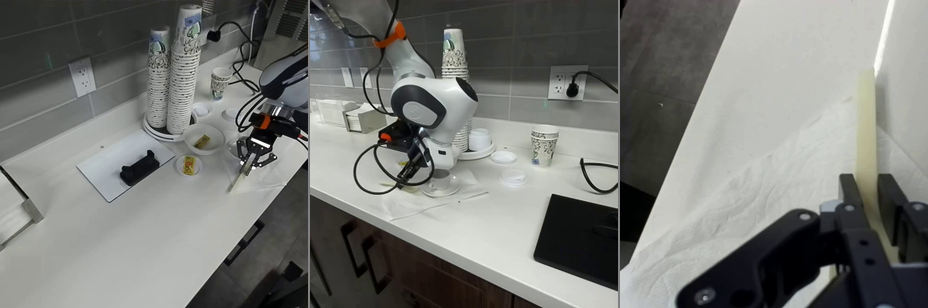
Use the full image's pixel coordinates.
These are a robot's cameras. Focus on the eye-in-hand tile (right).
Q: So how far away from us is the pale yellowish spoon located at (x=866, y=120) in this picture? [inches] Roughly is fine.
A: 8
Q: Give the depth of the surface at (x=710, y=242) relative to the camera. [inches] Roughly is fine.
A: 7
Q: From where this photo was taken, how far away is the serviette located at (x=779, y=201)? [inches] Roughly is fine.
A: 7
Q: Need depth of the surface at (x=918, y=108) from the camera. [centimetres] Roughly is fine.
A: 20
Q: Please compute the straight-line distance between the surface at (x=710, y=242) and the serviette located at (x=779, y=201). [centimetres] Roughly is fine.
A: 4
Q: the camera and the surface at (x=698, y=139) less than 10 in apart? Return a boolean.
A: true
